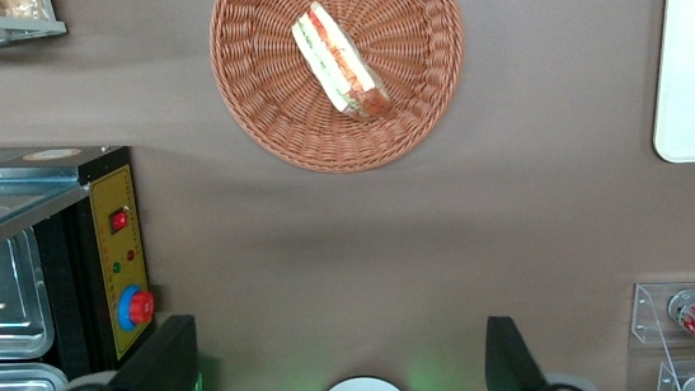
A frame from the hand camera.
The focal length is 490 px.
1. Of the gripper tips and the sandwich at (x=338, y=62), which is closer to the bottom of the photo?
The gripper tips.
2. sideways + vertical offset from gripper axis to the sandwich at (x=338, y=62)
32 mm left and 101 mm up.
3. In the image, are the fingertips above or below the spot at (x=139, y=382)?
Above.
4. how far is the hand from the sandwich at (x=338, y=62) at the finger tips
403 mm.
